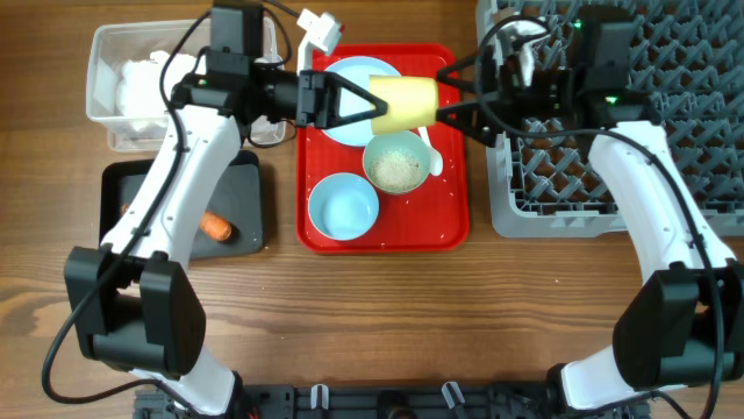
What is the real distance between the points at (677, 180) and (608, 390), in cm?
23.6
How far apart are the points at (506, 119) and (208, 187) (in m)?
0.333
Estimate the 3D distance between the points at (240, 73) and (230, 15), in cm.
6.2
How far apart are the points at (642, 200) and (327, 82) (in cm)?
35.5
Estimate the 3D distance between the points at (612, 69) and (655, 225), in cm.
20.9
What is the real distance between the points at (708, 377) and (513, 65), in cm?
39.9
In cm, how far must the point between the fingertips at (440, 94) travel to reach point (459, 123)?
6.0
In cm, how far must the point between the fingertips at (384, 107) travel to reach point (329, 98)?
6.7
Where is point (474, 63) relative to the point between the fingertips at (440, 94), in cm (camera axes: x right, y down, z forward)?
4.8, -4.5, 2.1
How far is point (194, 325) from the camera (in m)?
0.481
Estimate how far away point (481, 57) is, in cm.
68.3
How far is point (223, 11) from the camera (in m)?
0.571
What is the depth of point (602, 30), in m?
0.567
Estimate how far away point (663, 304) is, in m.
0.421
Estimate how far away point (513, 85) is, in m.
0.610
